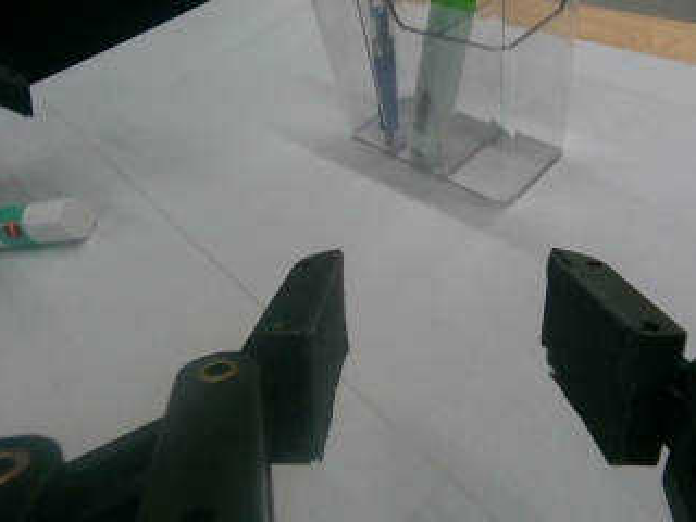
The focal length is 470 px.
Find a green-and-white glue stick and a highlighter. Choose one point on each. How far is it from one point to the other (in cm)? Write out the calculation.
Green-and-white glue stick: pixel (57, 220), depth ≈ 27.3 cm
Highlighter: pixel (444, 53), depth ≈ 20.4 cm
Offset across the image ≈ 22.9 cm
Depth offset = 27.3 - 20.4 = 6.9 cm
Total distance = √(offset across the image² + depth offset²) = √(22.9² + 6.9²) = 23.9 cm
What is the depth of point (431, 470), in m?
0.17
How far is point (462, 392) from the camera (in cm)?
18.6
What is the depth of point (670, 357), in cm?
7.1
